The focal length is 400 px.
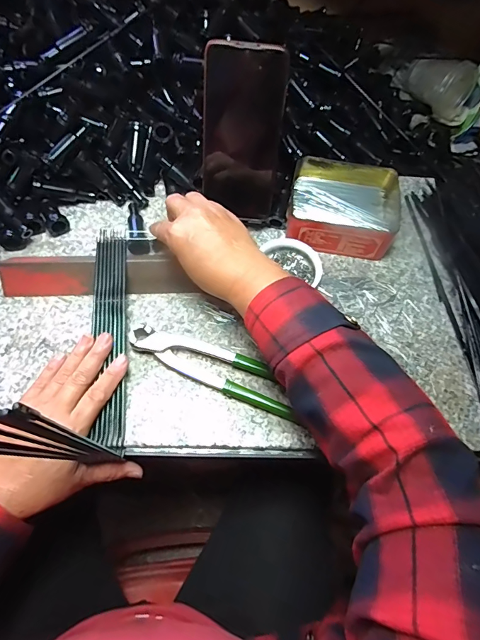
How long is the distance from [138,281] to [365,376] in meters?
0.258

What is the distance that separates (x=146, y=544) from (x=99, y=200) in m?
0.762

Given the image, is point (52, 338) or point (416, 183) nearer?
point (52, 338)

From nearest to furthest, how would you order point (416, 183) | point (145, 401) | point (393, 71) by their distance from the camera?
point (145, 401), point (416, 183), point (393, 71)

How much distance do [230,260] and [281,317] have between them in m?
0.072

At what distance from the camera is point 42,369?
1.253 ft

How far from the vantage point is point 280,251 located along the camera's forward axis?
0.446 meters

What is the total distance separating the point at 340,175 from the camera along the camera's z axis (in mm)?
488

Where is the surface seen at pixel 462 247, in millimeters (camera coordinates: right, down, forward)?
(256, -83, 456)

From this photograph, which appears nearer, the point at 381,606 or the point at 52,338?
the point at 381,606

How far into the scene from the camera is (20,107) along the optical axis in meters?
0.438

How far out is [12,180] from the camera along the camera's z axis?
0.436m

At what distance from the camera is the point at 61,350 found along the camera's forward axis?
0.396 meters

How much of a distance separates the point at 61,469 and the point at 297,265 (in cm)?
30.3

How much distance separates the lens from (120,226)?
47.1 cm

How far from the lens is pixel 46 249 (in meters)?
0.451

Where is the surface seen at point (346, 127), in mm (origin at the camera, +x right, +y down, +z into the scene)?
(137, -248, 511)

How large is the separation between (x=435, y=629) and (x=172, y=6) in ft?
1.944

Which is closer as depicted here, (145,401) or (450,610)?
(450,610)

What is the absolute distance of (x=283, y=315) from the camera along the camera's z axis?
0.313m

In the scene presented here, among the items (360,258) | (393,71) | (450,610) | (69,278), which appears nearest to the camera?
(450,610)

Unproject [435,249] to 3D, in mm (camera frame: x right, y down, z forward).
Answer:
(235, -85, 477)

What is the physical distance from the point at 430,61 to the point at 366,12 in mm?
113
